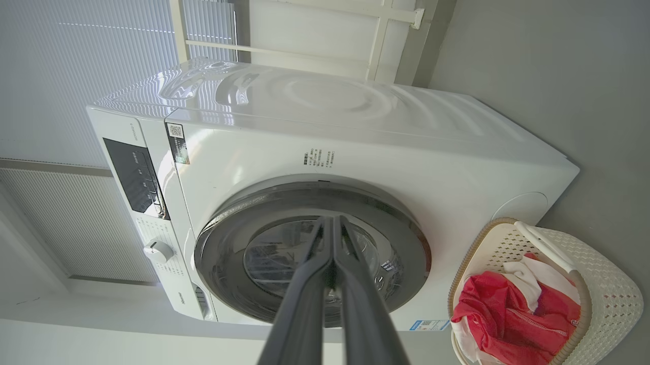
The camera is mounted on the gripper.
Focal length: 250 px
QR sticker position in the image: <177, 143>
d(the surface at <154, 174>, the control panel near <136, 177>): 4 cm.
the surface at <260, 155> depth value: 41 cm.
